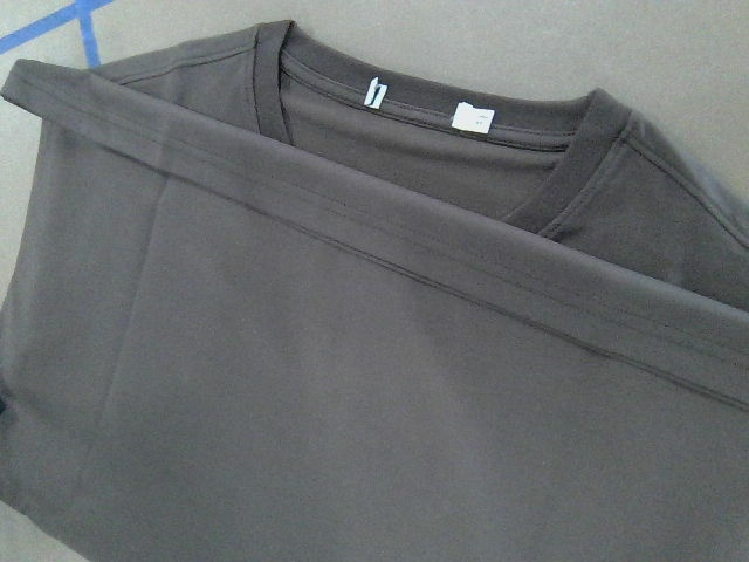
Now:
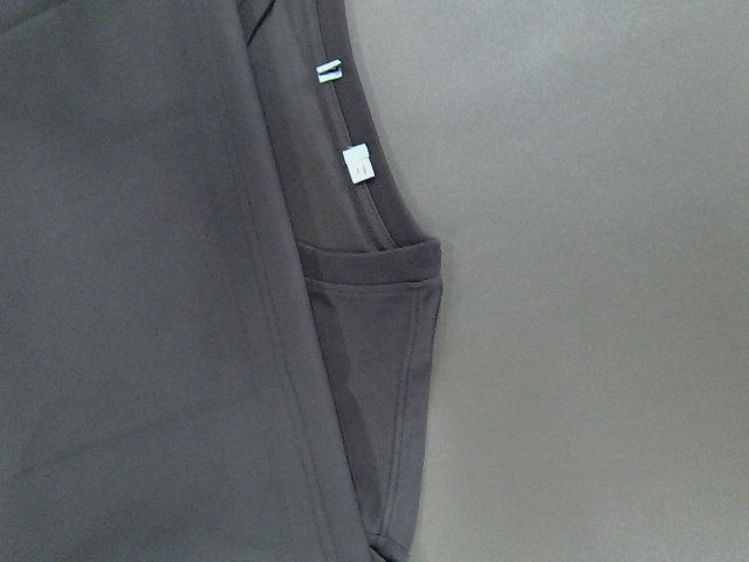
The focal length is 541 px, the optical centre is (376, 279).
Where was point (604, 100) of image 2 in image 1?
out of view
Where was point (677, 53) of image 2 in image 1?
out of view
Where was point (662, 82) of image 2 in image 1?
out of view
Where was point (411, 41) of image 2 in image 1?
out of view
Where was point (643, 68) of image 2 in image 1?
out of view
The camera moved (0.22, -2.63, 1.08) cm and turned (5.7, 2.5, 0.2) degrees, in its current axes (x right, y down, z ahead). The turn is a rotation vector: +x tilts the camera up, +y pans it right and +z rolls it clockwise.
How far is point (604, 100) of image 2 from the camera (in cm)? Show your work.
In image 1: out of view, so can't triangulate
Depth ≈ 25.9 cm
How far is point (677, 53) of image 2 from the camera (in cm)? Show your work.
In image 1: out of view, so can't triangulate
Depth ≈ 25.2 cm
